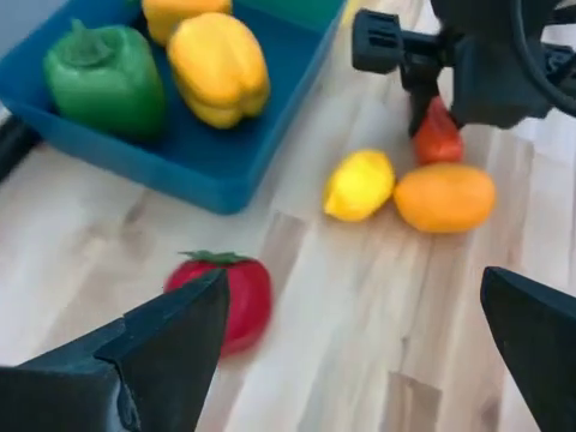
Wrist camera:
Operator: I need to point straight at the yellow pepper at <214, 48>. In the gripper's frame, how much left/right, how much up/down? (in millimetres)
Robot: 89 left / 77 up
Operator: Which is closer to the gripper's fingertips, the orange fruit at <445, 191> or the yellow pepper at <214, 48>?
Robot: orange fruit
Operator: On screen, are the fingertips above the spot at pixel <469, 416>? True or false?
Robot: true
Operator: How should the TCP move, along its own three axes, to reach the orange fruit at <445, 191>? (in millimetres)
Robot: 81 right / 22 down / 180 forward
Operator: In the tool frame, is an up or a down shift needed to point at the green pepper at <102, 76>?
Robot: up
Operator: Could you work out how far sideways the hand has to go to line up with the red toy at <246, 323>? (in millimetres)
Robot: 53 left
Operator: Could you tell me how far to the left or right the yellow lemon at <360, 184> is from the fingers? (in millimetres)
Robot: 19 right
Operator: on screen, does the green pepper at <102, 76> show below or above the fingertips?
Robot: above
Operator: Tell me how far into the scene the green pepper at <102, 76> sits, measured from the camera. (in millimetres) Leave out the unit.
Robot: 252
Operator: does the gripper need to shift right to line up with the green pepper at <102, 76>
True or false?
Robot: false
